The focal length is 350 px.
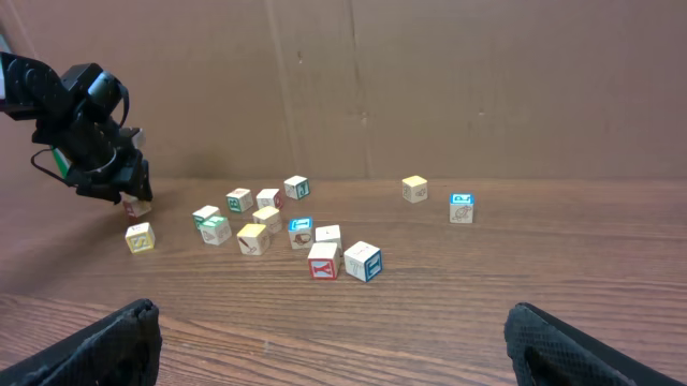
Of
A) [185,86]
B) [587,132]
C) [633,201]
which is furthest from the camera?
[185,86]

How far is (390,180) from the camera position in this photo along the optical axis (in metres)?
0.631

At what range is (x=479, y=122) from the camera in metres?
0.557

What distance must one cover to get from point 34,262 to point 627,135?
90.6cm

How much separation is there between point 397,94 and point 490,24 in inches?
6.48

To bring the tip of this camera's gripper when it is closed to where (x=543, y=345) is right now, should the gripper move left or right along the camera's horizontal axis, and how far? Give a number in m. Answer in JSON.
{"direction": "right", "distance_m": 0.047}

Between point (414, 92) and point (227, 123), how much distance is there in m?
0.380

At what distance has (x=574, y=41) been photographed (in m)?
0.474

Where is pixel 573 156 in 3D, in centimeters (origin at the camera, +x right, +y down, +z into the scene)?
(36.4, -5.6, 53.9)

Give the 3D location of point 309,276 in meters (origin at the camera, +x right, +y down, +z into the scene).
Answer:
(-0.036, 0.100, 0.412)

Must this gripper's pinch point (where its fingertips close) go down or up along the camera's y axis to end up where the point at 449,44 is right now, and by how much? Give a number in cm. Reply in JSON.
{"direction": "up", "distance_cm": 25.6}

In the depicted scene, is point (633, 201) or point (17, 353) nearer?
point (17, 353)

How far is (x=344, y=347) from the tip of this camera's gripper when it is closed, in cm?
24.1

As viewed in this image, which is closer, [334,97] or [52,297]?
[52,297]

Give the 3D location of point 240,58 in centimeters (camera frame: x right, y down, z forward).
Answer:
(-18.1, -24.3, 63.2)

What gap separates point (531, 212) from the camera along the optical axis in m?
0.473

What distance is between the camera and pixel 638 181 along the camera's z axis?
514mm

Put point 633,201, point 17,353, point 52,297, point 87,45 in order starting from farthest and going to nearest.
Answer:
point 87,45 > point 633,201 > point 52,297 > point 17,353

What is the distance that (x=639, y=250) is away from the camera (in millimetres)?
378

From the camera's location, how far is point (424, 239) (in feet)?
1.474

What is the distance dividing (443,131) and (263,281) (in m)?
0.373

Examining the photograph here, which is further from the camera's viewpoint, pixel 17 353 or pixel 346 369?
pixel 17 353

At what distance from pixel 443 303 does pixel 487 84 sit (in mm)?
353

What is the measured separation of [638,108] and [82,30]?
40.44 inches

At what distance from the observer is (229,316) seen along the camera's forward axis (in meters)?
0.366

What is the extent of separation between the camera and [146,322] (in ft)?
0.281

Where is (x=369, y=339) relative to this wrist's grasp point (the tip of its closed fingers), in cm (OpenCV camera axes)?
(2.7, 10.0, 22.2)
